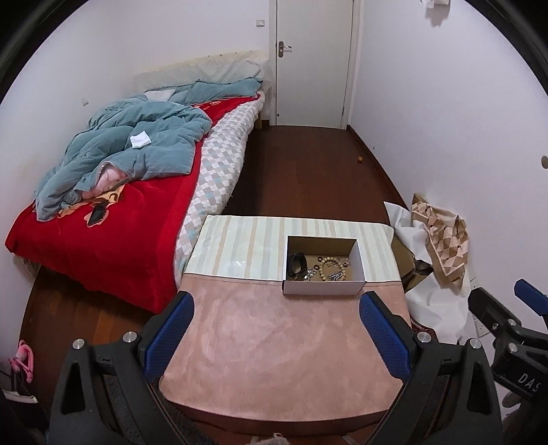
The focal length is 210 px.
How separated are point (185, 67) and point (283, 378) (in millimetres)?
2581

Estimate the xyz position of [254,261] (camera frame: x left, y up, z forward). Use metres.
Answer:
(0.054, -0.075, 0.531)

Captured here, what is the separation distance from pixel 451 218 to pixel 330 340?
89.2cm

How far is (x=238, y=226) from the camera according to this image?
609 millimetres

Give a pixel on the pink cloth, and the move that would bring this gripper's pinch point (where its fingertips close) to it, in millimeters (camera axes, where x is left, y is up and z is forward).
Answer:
(274,342), offset (2, -196, 266)

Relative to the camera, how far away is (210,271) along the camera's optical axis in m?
0.508

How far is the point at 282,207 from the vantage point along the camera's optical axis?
4.352 feet

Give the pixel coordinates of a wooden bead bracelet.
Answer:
[329, 268]

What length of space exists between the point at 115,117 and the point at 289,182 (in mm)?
1254

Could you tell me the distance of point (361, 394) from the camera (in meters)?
0.309

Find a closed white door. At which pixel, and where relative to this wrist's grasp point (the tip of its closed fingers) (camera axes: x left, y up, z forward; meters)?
(313, 62), offset (-0.411, 1.854, 1.541)

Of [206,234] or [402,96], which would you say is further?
[402,96]

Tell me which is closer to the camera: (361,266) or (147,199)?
(361,266)

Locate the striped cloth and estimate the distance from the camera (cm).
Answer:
[240,246], 56.1 cm

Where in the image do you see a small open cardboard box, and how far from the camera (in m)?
(324, 288), 0.437 m

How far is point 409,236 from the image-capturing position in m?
0.865

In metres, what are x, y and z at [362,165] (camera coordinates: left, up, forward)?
(-0.799, 0.614, 1.736)

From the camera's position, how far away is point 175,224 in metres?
0.538

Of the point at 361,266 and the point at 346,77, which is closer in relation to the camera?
the point at 361,266

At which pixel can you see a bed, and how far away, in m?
(113, 219), 0.549 m

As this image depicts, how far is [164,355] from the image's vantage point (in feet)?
0.234

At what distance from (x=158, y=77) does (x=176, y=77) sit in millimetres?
245

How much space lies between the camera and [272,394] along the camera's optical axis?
1.050 feet
